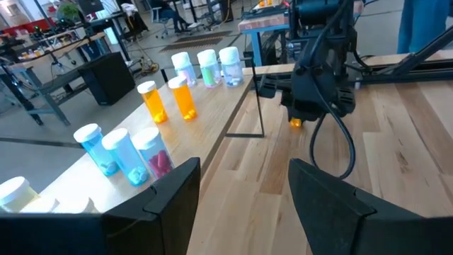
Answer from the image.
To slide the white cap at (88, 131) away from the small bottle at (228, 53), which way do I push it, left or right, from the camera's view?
Left.

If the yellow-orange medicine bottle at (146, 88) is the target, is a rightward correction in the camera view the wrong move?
Yes.

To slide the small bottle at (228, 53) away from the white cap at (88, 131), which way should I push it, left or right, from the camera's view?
Right.

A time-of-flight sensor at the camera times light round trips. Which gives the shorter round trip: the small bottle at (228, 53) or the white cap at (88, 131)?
The white cap.

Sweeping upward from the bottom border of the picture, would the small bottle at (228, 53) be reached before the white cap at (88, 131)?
No.

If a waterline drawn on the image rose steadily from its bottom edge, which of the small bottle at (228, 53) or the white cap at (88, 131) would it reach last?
The small bottle.

